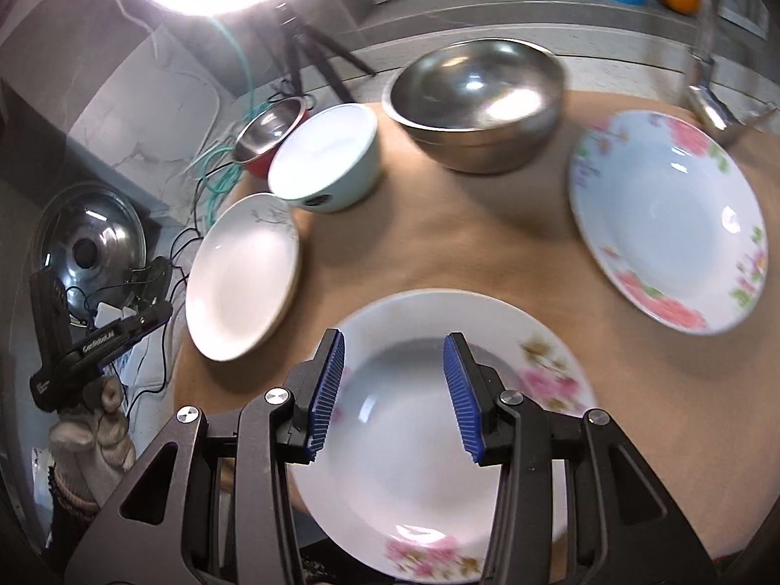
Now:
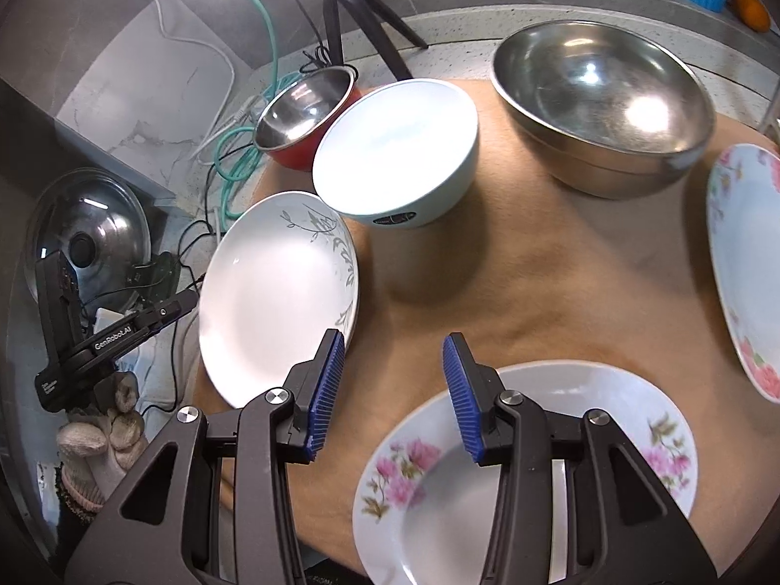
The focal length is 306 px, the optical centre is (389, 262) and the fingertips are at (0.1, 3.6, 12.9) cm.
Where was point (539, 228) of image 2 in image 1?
[430, 202]
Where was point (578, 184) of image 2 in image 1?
[459, 166]
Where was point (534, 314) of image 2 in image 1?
[425, 266]
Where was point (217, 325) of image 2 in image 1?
[203, 304]
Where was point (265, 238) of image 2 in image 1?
[239, 232]
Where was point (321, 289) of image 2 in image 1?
[277, 265]
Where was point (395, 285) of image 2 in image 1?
[325, 253]
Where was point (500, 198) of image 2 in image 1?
[401, 184]
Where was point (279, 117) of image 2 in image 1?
[252, 139]
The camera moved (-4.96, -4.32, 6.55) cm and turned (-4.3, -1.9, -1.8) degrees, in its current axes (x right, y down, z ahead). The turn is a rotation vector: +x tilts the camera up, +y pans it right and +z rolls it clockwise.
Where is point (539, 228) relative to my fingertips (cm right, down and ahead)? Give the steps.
Same point in image 1: (430, 202)
Lens distortion: too large to triangulate
Depth by eye ~ 17.2 cm
Right of the camera ~ 9.3 cm
Down from the camera ~ -2.1 cm
From the fingertips = (right, down, depth) - fingertips = (9.3, -2.1, 17.2) - (0.1, 3.6, 12.9) = (9.2, -5.7, 4.3) cm
Between the fingers? no
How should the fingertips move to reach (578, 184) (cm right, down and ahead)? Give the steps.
Same point in image 1: (459, 166)
Lens distortion: too large to triangulate
Depth by eye ~ 14.5 cm
Right of the camera ~ 10.7 cm
Down from the camera ~ -4.4 cm
From the fingertips = (right, down, depth) - fingertips = (10.7, -4.4, 14.5) - (0.1, 3.6, 12.9) = (10.6, -8.0, 1.6) cm
Between the fingers? no
